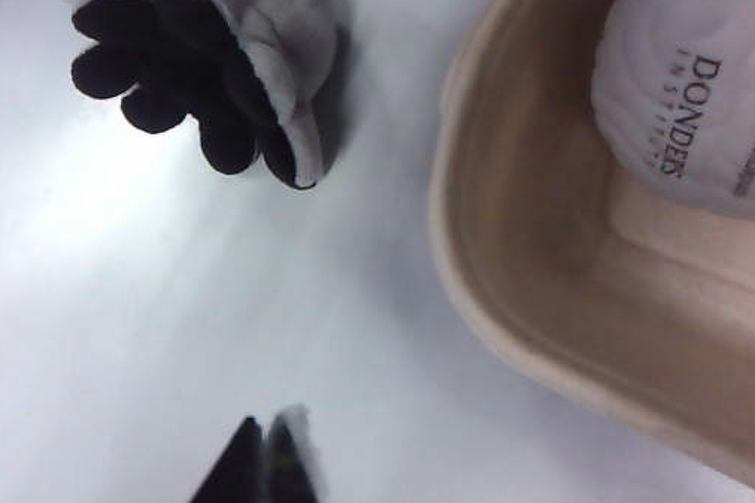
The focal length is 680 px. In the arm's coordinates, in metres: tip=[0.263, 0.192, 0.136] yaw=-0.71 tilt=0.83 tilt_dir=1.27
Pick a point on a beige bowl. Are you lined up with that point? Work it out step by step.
Beige bowl: at (648, 306)
Going straight down, the gripper lands at: (452, 358)
Error right in the picture ~ 0.052 m
Error up in the picture ~ 0.016 m
Picture right, in the arm's axes = (cos(yaw), sin(yaw)) = (cos(-0.71), sin(-0.71)) = (0.758, -0.652)
Picture up, in the arm's axes = (-sin(yaw), cos(yaw)) = (0.652, 0.758)
Move = error right * picture right + error up * picture up = 0.052 * (0.758, -0.652) + 0.016 * (0.652, 0.758) = (0.050, -0.022) m
Target = tip + move = (0.263, 0.192) + (0.050, -0.022) = (0.313, 0.170) m
Length of the move = sqrt(0.050**2 + (-0.022)**2) = 0.055 m
Lined up (within 0.02 m)? 0.055 >= 0.02, so no
